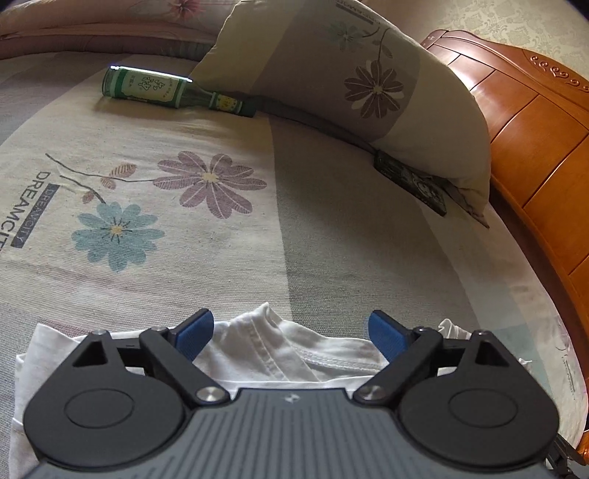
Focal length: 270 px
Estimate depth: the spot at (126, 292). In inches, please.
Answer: 6.0 inches
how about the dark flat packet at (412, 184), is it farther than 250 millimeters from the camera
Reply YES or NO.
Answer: YES
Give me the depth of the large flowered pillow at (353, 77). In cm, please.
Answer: 37.4 centimeters
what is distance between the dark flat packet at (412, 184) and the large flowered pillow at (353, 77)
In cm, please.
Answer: 20.8 centimeters
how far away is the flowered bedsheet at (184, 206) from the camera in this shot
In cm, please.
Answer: 22.1 centimeters
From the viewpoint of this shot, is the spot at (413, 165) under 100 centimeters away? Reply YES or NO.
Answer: YES
